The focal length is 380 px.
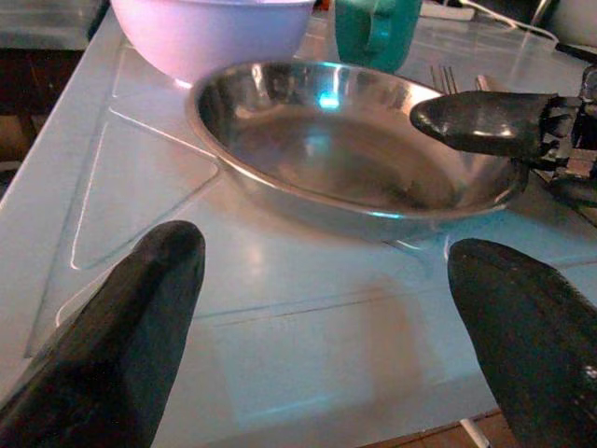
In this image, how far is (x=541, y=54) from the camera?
53.0 centimetres

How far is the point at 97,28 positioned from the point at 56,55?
0.068 m

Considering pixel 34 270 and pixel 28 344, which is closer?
pixel 28 344

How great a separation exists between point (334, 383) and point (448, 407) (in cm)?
3.9

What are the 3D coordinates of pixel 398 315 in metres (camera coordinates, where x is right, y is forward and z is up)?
(0.032, 0.126, -0.030)

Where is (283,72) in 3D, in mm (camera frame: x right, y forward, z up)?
(-10, 230, 92)

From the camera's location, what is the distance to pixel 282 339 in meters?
0.114

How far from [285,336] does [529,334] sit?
6.7cm

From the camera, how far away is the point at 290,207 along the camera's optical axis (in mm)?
148

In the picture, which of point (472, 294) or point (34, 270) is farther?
point (34, 270)

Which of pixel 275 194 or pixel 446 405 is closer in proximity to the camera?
pixel 446 405

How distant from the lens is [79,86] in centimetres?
25.7

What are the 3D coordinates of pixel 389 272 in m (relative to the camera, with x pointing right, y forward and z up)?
(0.033, 0.141, -0.017)

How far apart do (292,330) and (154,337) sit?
5.6 centimetres

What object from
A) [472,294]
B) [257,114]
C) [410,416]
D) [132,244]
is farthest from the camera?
[257,114]

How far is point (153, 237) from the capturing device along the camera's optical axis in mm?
83

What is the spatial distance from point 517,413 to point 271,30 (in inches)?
8.99

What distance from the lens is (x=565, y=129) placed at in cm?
14.7

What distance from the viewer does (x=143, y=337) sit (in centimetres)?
6.4

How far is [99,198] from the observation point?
160mm

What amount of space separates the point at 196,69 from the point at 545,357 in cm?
23.9

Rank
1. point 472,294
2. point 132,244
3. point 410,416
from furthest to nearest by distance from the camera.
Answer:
point 132,244
point 410,416
point 472,294

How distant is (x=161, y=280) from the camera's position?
71 millimetres
